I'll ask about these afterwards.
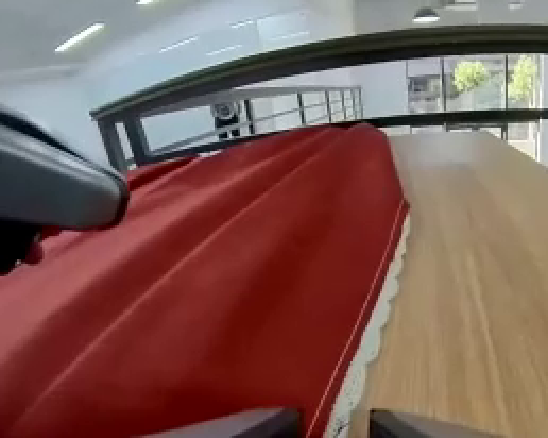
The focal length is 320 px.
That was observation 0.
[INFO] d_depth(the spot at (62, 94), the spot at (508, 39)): 5.83 metres.
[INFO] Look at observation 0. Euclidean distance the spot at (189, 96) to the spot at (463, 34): 0.83 metres.
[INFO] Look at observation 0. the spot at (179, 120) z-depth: 6.36 metres.
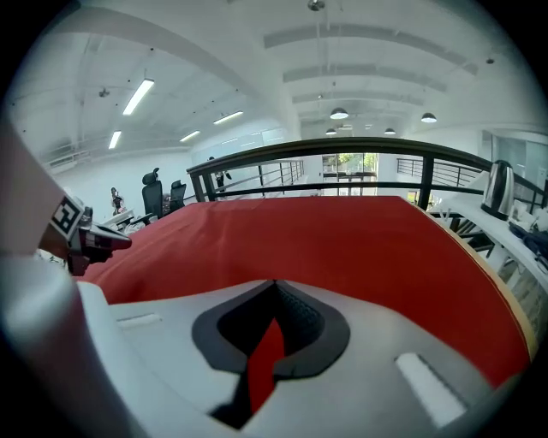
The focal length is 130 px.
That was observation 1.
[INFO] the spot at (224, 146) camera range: 5.45 metres.
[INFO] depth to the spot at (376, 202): 0.43 metres.
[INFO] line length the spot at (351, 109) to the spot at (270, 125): 3.78 metres.
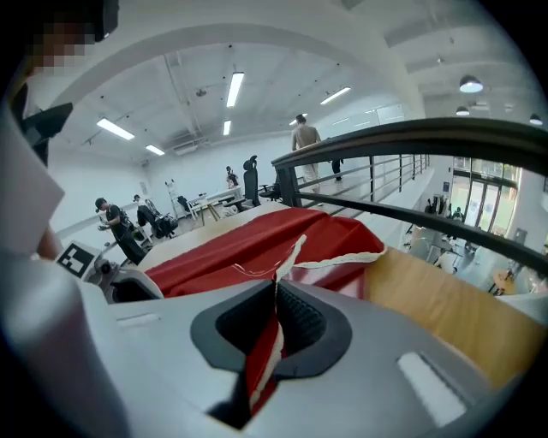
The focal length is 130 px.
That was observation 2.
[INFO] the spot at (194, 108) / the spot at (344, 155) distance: 5.02 metres.
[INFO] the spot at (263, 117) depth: 5.24 metres.
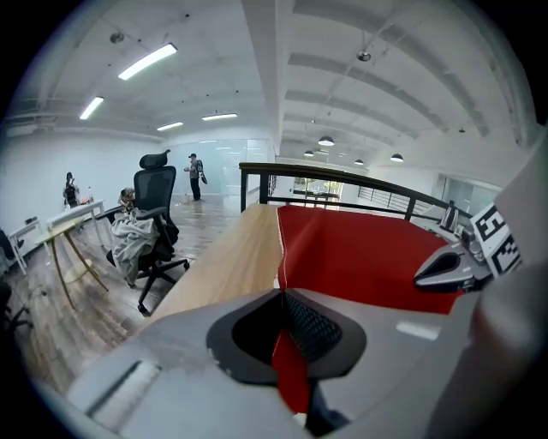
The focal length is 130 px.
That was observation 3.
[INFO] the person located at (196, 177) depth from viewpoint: 3.97 metres.
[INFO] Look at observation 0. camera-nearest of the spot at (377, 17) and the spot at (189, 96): The spot at (189, 96).
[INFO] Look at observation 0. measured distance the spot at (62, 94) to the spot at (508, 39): 8.13 metres.
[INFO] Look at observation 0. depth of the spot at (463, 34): 0.68 metres.
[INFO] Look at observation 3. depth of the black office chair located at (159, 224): 0.70 metres.
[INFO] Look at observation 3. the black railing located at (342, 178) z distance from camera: 0.85 metres.
